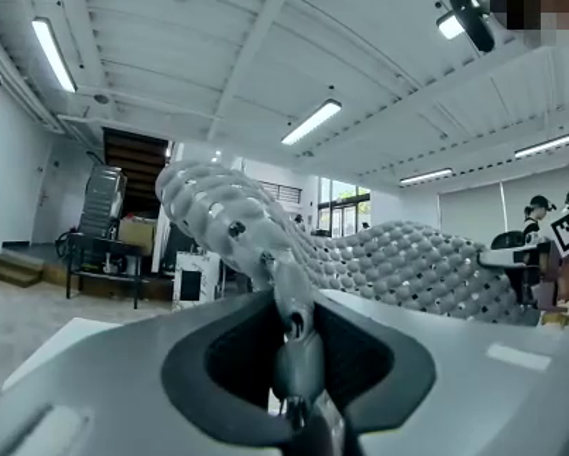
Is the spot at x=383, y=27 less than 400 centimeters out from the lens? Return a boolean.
true

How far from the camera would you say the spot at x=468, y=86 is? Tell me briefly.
221 centimeters from the camera.

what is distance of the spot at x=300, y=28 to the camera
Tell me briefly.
Roughly 217 centimeters from the viewpoint.

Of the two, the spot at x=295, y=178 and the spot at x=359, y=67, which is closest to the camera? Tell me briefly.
Looks like the spot at x=359, y=67.

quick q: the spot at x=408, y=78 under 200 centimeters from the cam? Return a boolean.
false

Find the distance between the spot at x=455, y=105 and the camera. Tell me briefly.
Close to 284 centimeters.

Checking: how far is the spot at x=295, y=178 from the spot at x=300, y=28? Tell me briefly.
Just about 295 centimeters.

